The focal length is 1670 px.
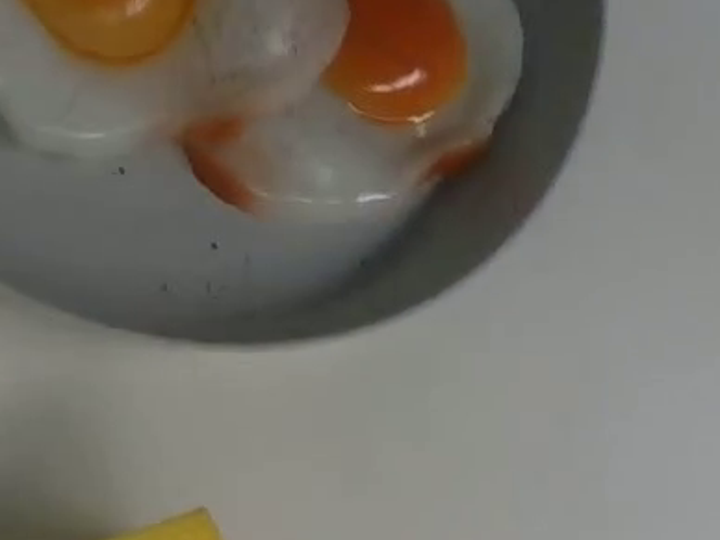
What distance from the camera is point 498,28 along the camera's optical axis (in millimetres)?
392

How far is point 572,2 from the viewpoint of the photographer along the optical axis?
39.5 cm

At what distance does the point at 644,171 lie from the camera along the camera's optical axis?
0.401 m

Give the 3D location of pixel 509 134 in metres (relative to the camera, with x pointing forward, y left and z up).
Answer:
(0.381, -0.032, 0.029)

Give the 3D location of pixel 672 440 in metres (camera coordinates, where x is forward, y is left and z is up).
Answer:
(0.375, -0.067, -0.037)

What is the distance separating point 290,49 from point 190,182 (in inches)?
1.50

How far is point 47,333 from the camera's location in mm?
328

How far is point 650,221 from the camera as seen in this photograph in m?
0.397

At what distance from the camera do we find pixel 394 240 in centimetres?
36.3

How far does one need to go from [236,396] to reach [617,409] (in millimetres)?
87

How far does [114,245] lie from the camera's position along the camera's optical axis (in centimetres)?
33.7

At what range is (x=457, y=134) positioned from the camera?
37.5 cm

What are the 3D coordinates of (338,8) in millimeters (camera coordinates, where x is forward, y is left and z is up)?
(373, 5, 56)

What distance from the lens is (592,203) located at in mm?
392

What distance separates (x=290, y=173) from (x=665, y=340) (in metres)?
0.093
